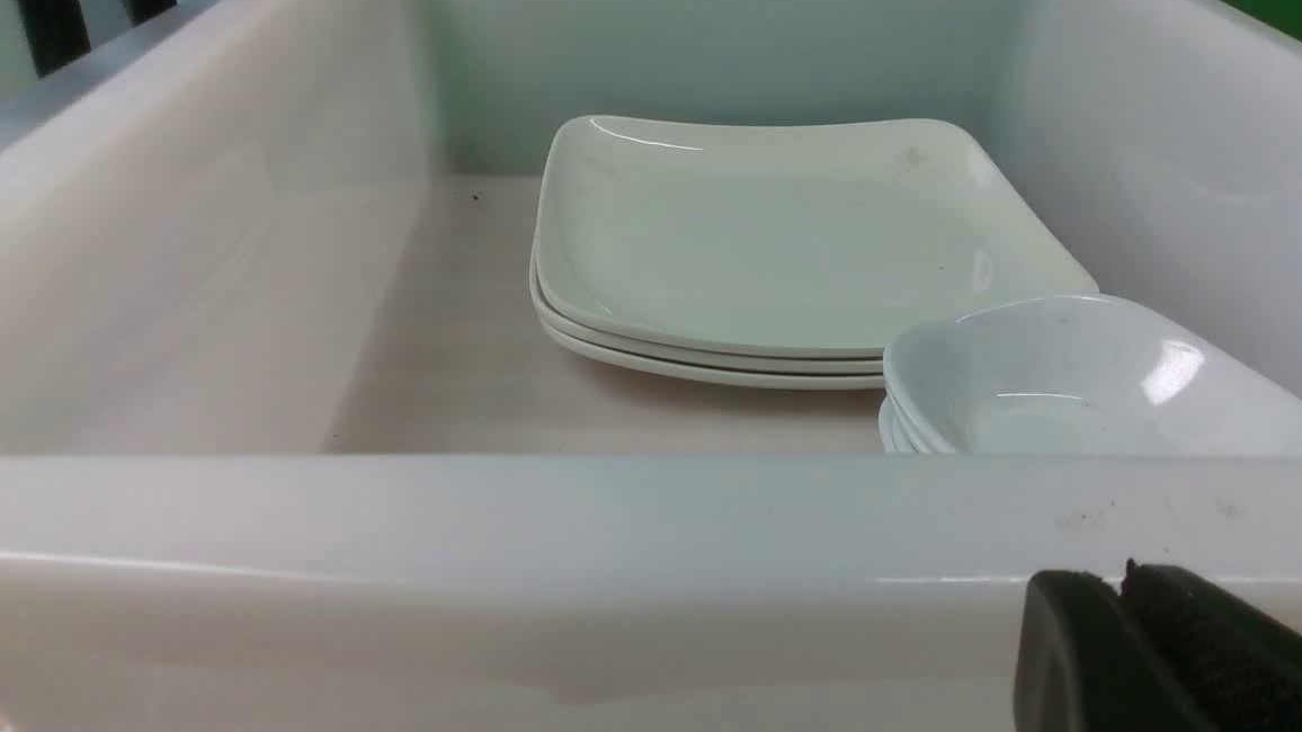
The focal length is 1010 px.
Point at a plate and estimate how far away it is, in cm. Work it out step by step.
Position in the image: (758, 242)
Endpoints: (536, 236), (1055, 240)
Size in pixels = √((1055 − 536)² + (240 − 236)²) = 519 px
True size ≈ 23.4 cm
Depth = focal length × true size ÷ size in pixels = 1010 × 23.4 ÷ 519 = 45.5 cm
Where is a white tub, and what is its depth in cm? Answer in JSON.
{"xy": [293, 610], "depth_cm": 12.3}
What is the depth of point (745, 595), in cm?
12.8
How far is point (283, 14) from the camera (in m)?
0.366
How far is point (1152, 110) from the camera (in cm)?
44.2
